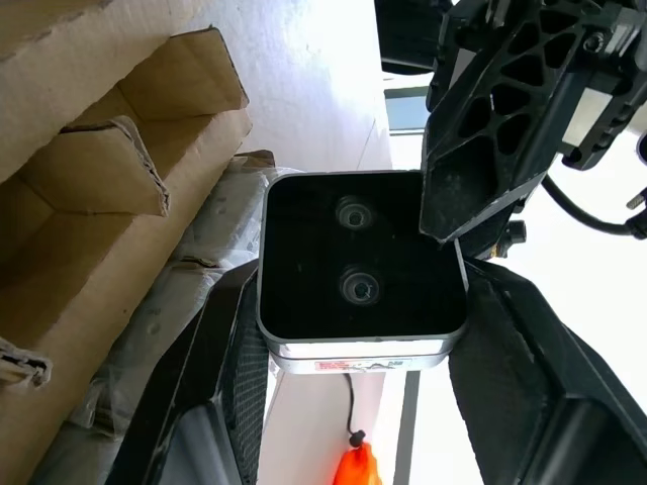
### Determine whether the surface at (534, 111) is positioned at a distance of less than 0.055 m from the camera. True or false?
false

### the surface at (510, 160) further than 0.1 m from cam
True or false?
false

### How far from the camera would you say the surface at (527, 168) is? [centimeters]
7.6 cm

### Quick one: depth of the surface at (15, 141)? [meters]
0.076 m

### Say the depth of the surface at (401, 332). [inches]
3.1 in

